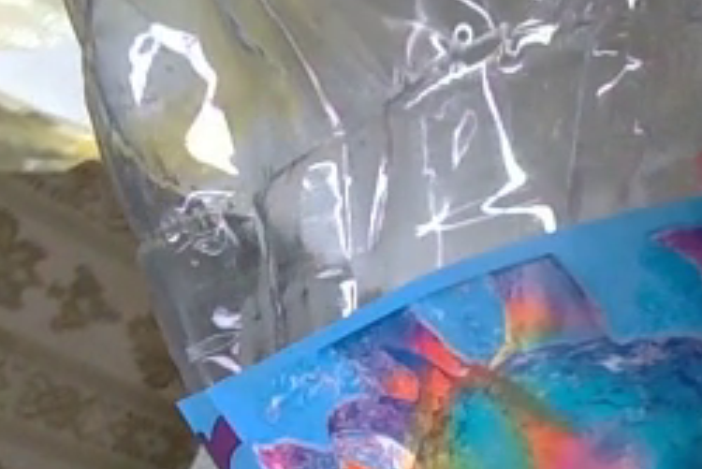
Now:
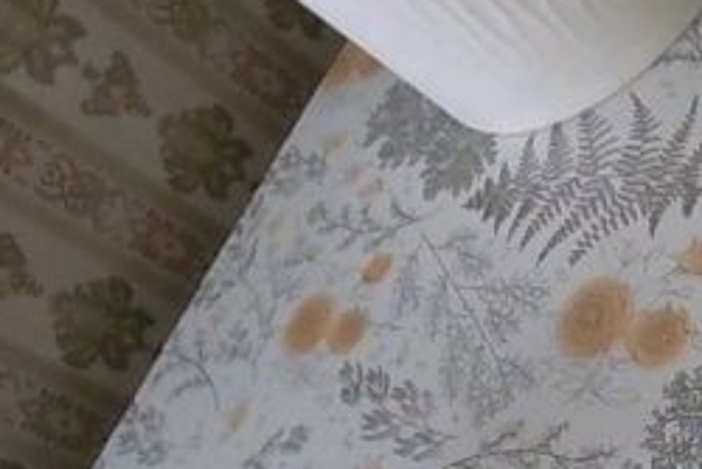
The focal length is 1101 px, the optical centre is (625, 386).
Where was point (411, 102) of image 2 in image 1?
hidden
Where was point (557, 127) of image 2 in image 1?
hidden
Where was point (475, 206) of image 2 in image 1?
hidden
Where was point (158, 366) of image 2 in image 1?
out of view
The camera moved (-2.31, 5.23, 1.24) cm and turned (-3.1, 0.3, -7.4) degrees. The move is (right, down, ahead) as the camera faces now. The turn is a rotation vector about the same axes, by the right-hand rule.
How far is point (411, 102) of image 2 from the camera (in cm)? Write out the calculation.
Same point in image 1: hidden, so can't triangulate
Depth ≈ 67.2 cm
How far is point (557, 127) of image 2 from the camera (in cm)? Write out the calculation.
Same point in image 1: hidden, so can't triangulate
Depth ≈ 57.4 cm
